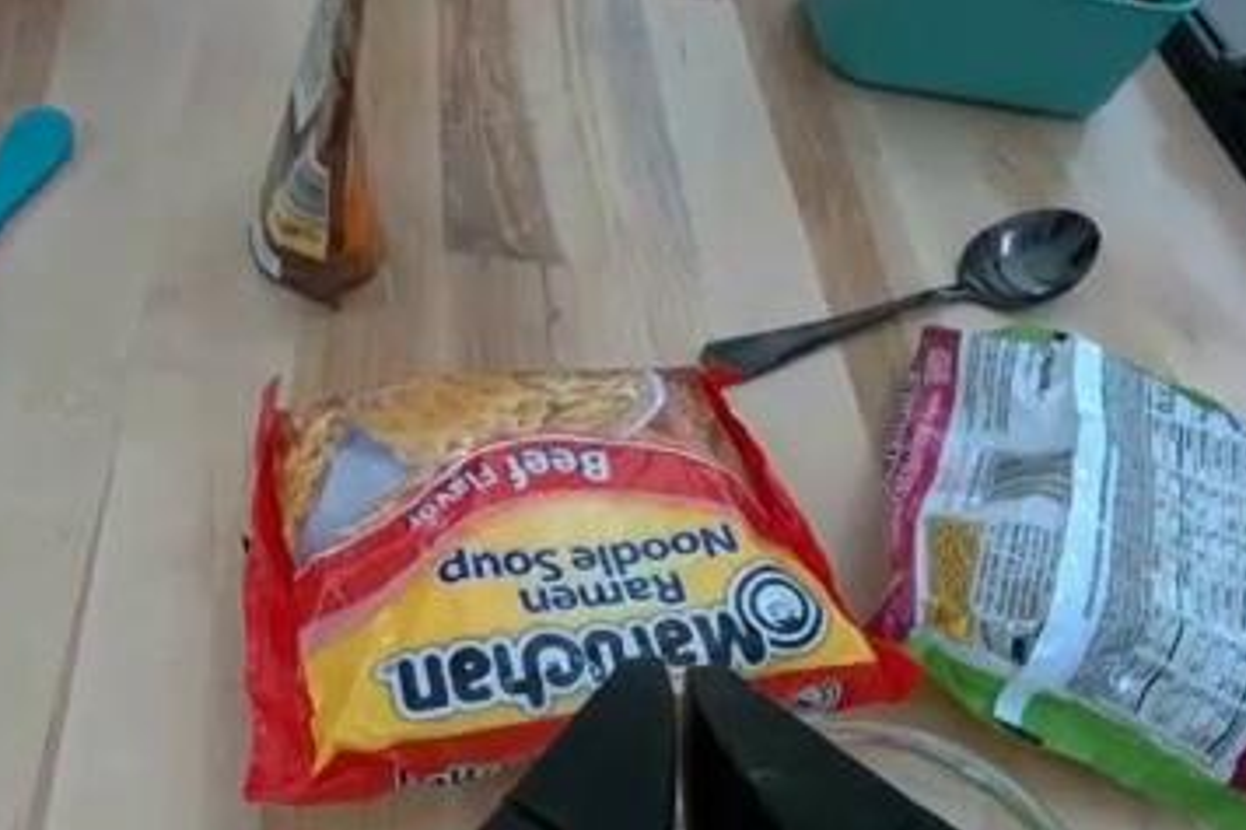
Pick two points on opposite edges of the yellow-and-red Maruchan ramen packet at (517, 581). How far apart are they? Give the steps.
True size ≈ 13.6 cm
Edges: (246, 596), (826, 565)
Apparent size = √((826 − 246)² + (596 − 565)²) = 581 px
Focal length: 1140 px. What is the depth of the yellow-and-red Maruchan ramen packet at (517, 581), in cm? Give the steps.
Depth = focal length × true size / apparent size = 1140 × 13.6 / 581 = 26.7 cm
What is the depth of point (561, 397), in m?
0.28
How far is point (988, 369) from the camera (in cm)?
34.5
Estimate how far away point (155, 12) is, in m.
0.41
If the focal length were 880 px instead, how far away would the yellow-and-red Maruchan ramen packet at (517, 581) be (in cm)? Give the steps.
Depth = focal length × true size / apparent size = 880 × 13.6 / 581 = 20.6 cm
